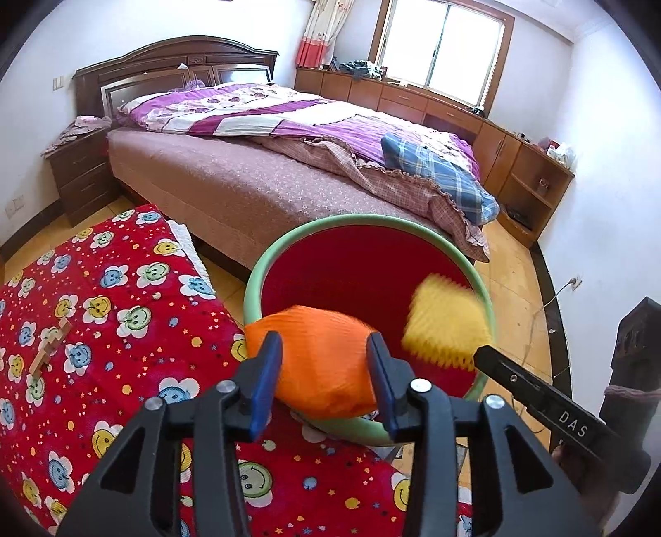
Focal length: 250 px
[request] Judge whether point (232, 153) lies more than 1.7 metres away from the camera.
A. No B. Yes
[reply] A
